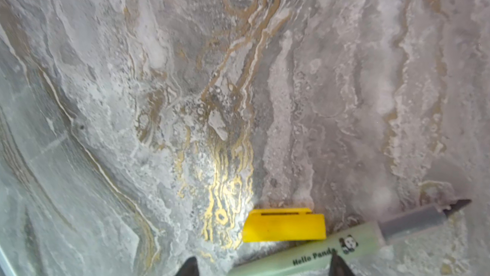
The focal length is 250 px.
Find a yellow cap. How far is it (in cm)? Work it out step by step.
Position in the image: (283, 226)
Edge pixels: (243, 226), (325, 223)
Apparent size = √((325 - 243)² + (226 - 223)²) = 82 px
Physical size ≈ 4.1 cm
Distance from the camera = focal length × physical size / apparent size = 250 × 4.1 / 82 = 12.5 cm
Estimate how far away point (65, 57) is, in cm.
15.7
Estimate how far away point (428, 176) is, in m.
0.119
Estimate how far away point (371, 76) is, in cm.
12.1
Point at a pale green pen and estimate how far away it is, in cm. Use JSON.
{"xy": [305, 256], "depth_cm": 12.3}
